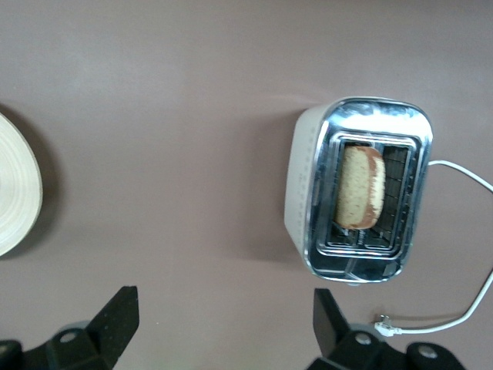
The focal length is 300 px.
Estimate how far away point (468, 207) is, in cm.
58.8
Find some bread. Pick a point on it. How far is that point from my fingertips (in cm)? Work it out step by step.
Where the fingertips would meet: at (228, 294), depth ≈ 16.4 cm
Bread: at (361, 187), depth ≈ 35.5 cm
Ahead = object depth - fingertip depth = 35.5 - 16.4 = 19.1 cm
Right of the fingertips ≈ 14.6 cm
Down from the fingertips ≈ -5.8 cm
Straight-line distance = √(ahead² + right² + down²) = √(19.1² + 14.6² + (-5.8)²) = 24.7 cm
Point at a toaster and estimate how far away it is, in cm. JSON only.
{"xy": [302, 193], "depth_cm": 41.6}
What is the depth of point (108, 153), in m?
0.54
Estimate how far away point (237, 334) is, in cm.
61.5
